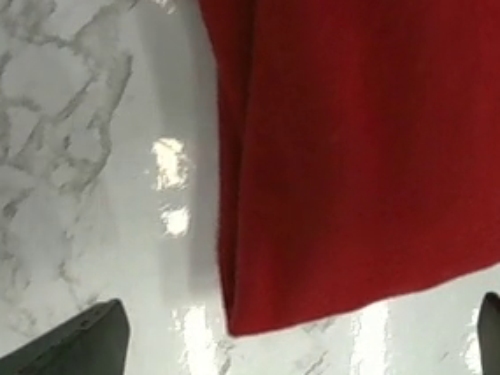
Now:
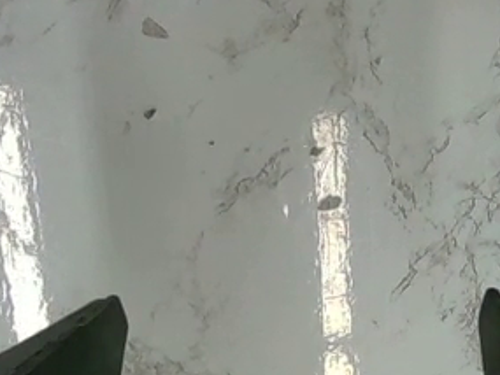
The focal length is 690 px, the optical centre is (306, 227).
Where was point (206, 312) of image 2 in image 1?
out of view
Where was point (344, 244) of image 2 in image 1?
out of view
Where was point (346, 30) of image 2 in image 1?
[22, 275]
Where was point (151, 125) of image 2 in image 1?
out of view
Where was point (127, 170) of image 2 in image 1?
out of view
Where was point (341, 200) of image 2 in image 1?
out of view
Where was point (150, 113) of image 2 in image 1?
out of view
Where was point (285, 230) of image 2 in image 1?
out of view
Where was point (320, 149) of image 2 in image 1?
out of view
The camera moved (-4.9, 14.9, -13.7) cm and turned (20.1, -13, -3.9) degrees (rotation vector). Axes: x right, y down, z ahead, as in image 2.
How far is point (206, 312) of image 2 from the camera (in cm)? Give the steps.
Match in image 1: out of view, so can't triangulate
Estimated depth: about 30.3 cm
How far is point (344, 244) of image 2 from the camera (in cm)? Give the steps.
Match in image 1: out of view, so can't triangulate
Estimated depth: about 31.3 cm
